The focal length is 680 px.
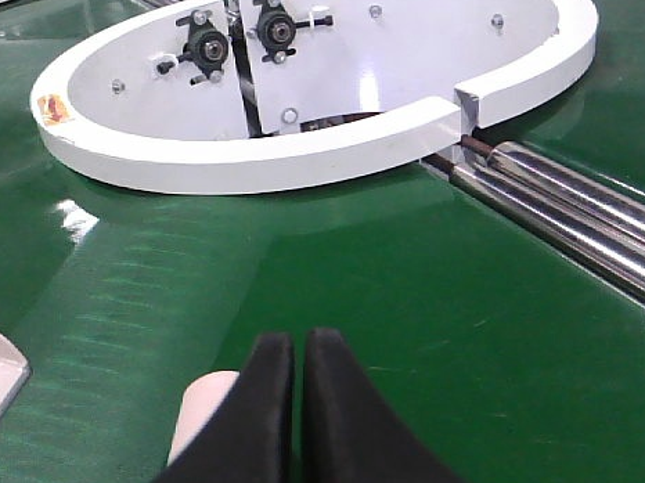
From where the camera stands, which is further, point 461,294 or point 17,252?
point 17,252

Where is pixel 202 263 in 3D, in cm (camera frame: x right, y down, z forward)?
(-8.9, 1.6, 50.6)

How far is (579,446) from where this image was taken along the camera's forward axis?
0.360 metres

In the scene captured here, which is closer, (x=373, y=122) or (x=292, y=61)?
(x=373, y=122)

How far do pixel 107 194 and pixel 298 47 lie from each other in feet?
1.791

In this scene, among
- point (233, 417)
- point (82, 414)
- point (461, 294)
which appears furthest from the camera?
point (461, 294)

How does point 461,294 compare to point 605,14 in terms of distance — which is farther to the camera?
point 605,14

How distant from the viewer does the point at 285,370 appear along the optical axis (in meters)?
0.110

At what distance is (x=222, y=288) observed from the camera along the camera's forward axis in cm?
48.0

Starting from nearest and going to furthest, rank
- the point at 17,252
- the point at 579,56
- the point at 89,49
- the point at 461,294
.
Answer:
the point at 461,294, the point at 17,252, the point at 579,56, the point at 89,49

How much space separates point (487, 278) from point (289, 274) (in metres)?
0.134

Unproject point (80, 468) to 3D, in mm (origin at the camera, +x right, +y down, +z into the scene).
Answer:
(-131, 123, 373)

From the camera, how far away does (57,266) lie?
526 millimetres

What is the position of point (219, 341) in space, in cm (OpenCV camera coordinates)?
(-6.6, 6.3, 43.6)

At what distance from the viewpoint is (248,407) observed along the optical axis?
0.320ft

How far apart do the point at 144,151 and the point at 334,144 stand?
0.166 meters

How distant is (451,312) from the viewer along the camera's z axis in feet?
1.423

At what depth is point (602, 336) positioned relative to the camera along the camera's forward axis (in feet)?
1.319

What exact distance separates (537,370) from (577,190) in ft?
0.657

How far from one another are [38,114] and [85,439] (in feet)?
1.370

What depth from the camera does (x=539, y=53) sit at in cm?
66.3

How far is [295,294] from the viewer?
46.6cm

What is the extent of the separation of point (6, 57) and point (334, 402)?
1.064m
